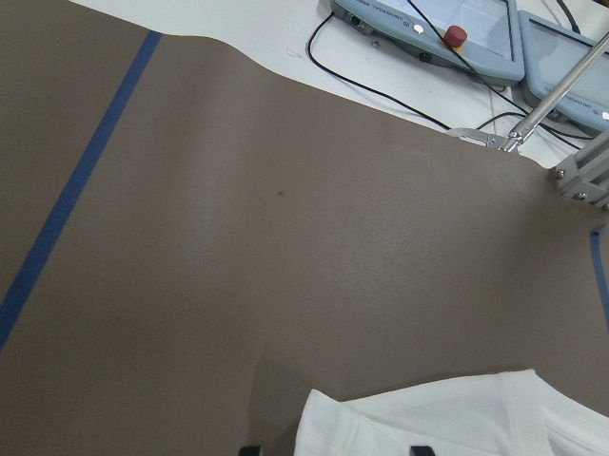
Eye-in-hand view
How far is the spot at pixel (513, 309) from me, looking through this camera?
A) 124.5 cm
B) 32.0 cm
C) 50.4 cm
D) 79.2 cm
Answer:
B) 32.0 cm
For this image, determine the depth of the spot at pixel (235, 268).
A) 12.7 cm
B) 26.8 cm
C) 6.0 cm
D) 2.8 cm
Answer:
B) 26.8 cm
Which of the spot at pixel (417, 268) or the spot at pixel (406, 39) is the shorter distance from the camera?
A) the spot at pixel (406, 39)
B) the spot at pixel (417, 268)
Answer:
B) the spot at pixel (417, 268)
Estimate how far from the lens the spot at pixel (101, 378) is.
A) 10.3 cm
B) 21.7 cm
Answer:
B) 21.7 cm
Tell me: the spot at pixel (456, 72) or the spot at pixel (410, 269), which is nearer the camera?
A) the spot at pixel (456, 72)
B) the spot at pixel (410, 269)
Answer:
B) the spot at pixel (410, 269)
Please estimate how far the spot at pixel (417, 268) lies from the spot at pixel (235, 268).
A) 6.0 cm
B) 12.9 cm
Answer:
B) 12.9 cm
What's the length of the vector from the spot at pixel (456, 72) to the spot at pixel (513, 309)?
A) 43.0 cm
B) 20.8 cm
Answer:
A) 43.0 cm
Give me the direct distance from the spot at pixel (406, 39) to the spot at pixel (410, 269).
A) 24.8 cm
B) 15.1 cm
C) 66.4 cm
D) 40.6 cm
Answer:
D) 40.6 cm
